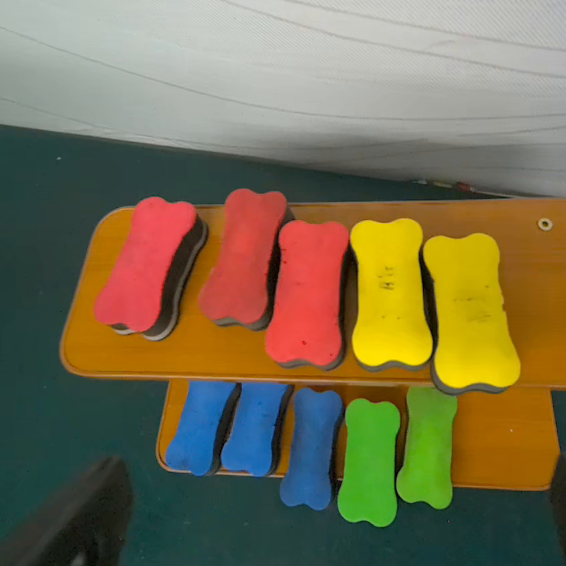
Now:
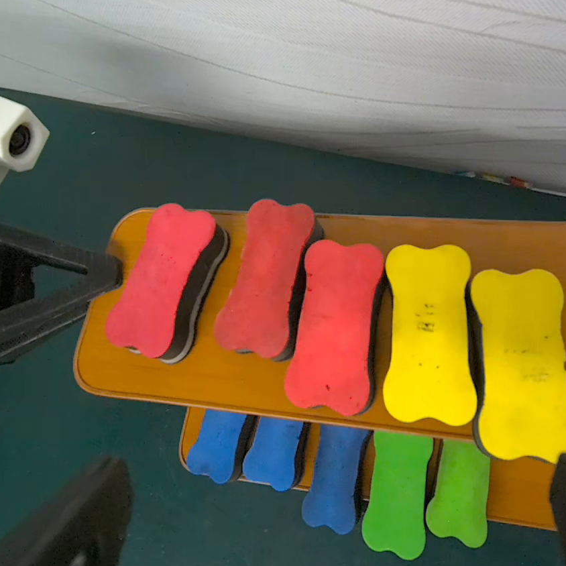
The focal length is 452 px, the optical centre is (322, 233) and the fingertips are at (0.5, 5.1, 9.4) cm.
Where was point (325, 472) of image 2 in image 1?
[301, 454]
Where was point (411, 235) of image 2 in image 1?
[371, 215]
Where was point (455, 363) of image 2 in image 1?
[413, 314]
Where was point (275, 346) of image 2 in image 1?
[255, 312]
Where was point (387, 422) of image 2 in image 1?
[357, 372]
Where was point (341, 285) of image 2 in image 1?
[311, 257]
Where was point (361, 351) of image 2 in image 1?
[332, 310]
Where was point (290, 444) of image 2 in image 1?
[266, 431]
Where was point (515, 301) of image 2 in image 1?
[460, 259]
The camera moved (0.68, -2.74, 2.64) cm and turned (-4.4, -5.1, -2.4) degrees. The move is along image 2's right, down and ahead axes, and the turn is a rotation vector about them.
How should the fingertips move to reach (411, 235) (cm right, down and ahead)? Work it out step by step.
In image 1: (371, 215)
Lens distortion: small
With the camera's turn undone = (371, 215) rotated by (4.4, 5.1, 2.4) degrees = (414, 183)
Disparity in y = 183 - 235 = -52 px
Pixels from centre = 183 - 233 = -50 px
Depth = (focal length * move down - pixels from centre * move ahead) / disparity = (452 * (-2.74) - (-50) * 2.64) / (-52) = (-1238.48 - (-132)) / (-52) = -1106.48 / (-52) = 21.3 cm
Right of the camera = (x - centre x) * depth / focal length = (411 - 322) * 21.3 / 452 = 4.2 cm
Down from the camera = (y - centre y) * depth / focal length = (235 - 233) * 21.3 / 452 = 0.1 cm
From the fingertips = (right, down, depth) - fingertips = (4.2, 0.1, 21.3) - (0.5, 5.1, 9.4) = (3.7, -5.0, 11.9) cm
Between the fingers? no
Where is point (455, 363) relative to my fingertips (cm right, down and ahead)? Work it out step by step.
In image 1: (413, 314)
Lens distortion: small
With the camera's turn undone = (413, 314) rotated by (4.4, 5.1, 2.4) degrees = (452, 285)
Disparity in y = 285 - 363 = -78 px
Pixels from centre = 285 - 233 = 52 px
Depth = (focal length * move down - pixels from centre * move ahead) / disparity = (452 * (-2.74) - 52 * 2.64) / (-78) = (-1238.48 - 137.28) / (-78) = -1375.76 / (-78) = 17.6 cm
Right of the camera ~ 5.2 cm
Down from the camera ~ 4.8 cm
From the fingertips = (right, down, depth) - fingertips = (5.2, 4.8, 17.6) - (0.5, 5.1, 9.4) = (4.7, -0.3, 8.2) cm
Between the fingers? no
